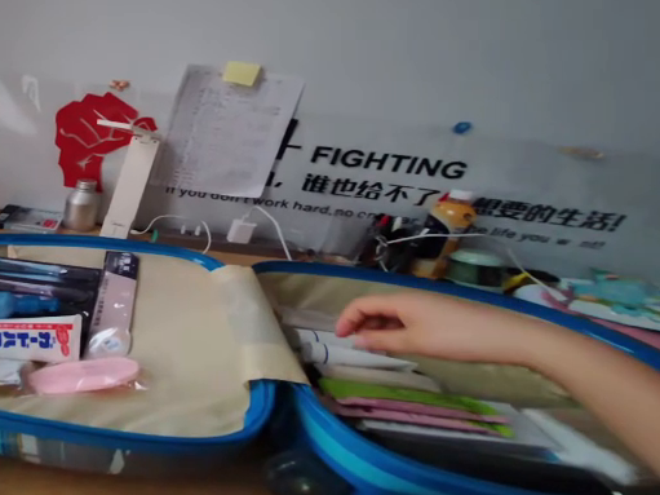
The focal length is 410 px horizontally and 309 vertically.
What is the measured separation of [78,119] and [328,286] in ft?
1.788

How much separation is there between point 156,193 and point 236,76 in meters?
0.324

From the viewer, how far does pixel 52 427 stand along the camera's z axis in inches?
10.07

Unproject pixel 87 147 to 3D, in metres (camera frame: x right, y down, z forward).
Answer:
(-0.411, -0.235, 0.658)

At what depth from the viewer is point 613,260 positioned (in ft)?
3.880

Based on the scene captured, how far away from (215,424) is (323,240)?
66.4 centimetres

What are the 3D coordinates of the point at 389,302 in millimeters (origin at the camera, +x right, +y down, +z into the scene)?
(41, 56, 421)

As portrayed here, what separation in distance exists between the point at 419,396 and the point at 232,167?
20.01 inches

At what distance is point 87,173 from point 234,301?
18.59 inches

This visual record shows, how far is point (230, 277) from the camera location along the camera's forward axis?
0.500 m

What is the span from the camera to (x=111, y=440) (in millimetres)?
273

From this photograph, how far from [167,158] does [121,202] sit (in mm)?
147

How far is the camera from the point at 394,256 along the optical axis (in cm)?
95.6

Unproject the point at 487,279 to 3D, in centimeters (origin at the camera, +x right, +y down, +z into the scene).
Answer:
(23.1, 5.7, 92.4)

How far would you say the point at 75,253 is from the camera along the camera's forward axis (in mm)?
473

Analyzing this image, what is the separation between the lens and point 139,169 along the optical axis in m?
0.682

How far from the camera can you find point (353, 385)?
0.487 metres

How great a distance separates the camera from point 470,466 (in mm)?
504
